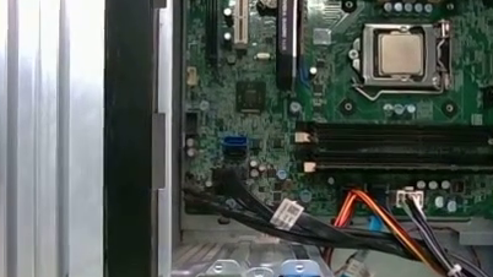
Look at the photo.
Which side of the motherboard @ (353, 15) do I nudge, left or right, so it ends up closer to the middle of the image?
Right
For the part of the motherboard @ (353, 15) to be deleted by the crop, which half of the frame should be trimmed off, right or left?
Right
